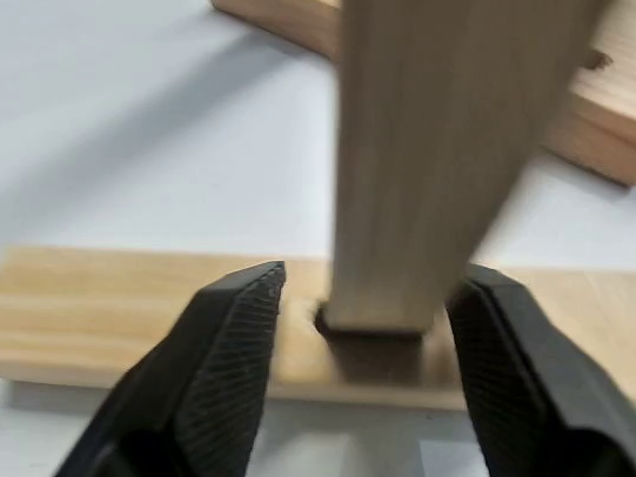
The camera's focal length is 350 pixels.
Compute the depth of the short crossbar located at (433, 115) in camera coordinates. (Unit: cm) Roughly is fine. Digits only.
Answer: 4
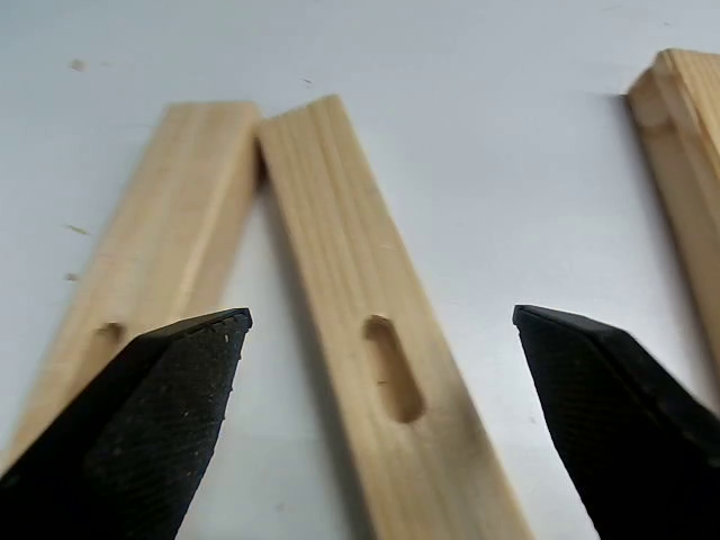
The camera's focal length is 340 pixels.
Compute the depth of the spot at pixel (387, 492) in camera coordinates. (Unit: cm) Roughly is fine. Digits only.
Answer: 9
